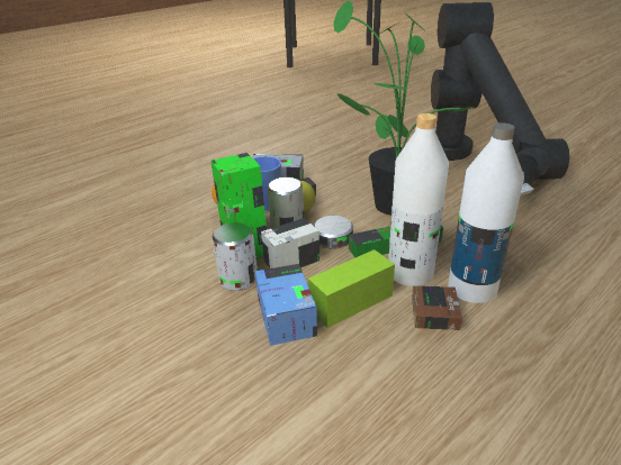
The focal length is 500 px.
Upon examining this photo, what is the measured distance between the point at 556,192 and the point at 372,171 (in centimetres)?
47.2

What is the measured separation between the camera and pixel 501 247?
820mm

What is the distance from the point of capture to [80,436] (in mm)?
676

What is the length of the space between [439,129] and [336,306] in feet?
2.474

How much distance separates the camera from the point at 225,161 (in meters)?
0.937

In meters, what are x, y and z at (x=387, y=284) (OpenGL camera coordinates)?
(0.137, -0.093, -0.879)

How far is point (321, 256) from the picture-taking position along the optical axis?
1014mm

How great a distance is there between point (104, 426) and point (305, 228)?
48.3 centimetres

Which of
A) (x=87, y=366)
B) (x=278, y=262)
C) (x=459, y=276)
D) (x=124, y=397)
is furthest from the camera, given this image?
(x=278, y=262)

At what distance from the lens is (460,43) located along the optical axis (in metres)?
1.233

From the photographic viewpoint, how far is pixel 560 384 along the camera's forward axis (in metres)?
0.724

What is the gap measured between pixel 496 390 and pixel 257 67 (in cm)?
188.2

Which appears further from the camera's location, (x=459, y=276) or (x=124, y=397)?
(x=459, y=276)

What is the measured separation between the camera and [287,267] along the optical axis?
876mm

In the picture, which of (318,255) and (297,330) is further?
(318,255)

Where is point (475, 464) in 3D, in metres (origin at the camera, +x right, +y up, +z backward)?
(0.209, -0.295, -0.624)

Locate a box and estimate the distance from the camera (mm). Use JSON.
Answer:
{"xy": [435, 308], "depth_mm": 830}

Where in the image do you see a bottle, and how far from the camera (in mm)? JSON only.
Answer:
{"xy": [486, 218], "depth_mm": 788}

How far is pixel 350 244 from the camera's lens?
1.015m
